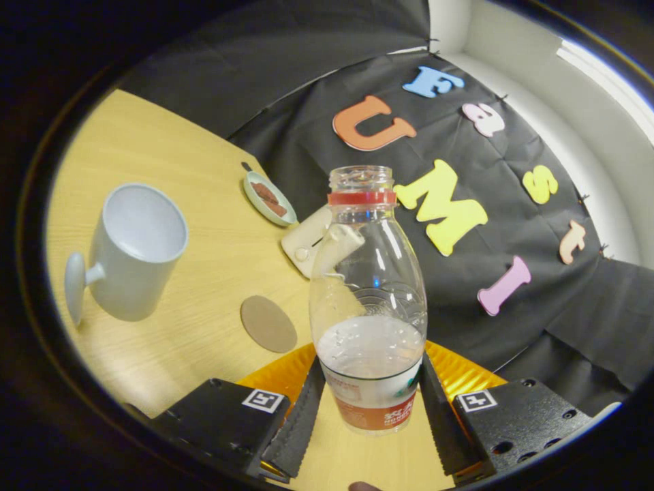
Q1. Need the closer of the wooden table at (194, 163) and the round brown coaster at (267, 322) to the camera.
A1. The round brown coaster

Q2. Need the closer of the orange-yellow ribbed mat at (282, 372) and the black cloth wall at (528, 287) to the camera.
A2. The orange-yellow ribbed mat

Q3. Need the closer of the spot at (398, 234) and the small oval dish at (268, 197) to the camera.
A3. The spot at (398, 234)

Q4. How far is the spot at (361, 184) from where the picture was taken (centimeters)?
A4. Roughly 9.3 cm

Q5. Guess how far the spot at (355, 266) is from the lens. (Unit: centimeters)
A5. Roughly 9.3 cm

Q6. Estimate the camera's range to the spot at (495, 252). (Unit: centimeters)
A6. Roughly 71.8 cm

